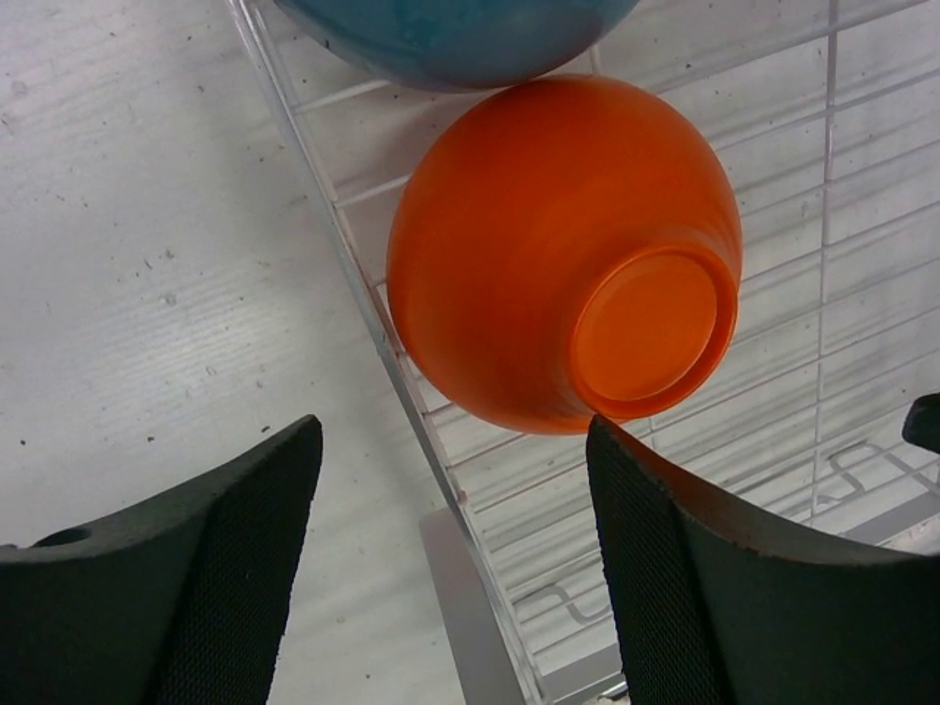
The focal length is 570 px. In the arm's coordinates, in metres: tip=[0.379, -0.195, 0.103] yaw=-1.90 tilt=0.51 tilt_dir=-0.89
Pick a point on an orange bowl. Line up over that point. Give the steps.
Orange bowl: at (566, 241)
Where the gripper would land: (388, 327)
Error right in the picture ≈ 0.027 m
Error up in the picture ≈ 0.053 m
Picture right, in the arm's axes = (cos(yaw), sin(yaw)) = (cos(-1.90), sin(-1.90)) = (-0.323, -0.946)
Picture up, in the arm's axes = (-sin(yaw), cos(yaw)) = (0.946, -0.323)
Move = error right × picture right + error up × picture up = 0.027 × (-0.323, -0.946) + 0.053 × (0.946, -0.323) = (0.041, -0.043) m
New position = tip + move = (0.379, -0.195) + (0.041, -0.043) = (0.420, -0.238) m
Distance to move = √(0.041² + (-0.043)²) = 0.059 m
Already lined up (within 0.02 m)? 0.059 ≥ 0.02, so no
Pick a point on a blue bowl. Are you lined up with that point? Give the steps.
Blue bowl: at (435, 44)
Where the gripper would land: (388, 327)
Error right in the picture ≈ 0.001 m
Error up in the picture ≈ 0.093 m
Picture right, in the arm's axes = (cos(yaw), sin(yaw)) = (cos(-1.90), sin(-1.90)) = (-0.323, -0.946)
Picture up, in the arm's axes = (-sin(yaw), cos(yaw)) = (0.946, -0.323)
Move = error right × picture right + error up × picture up = 0.001 × (-0.323, -0.946) + 0.093 × (0.946, -0.323) = (0.088, -0.031) m
New position = tip + move = (0.379, -0.195) + (0.088, -0.031) = (0.467, -0.226) m
Distance to move = √(0.088² + (-0.031)²) = 0.093 m
Lined up (within 0.02 m)? 0.093 ≥ 0.02, so no
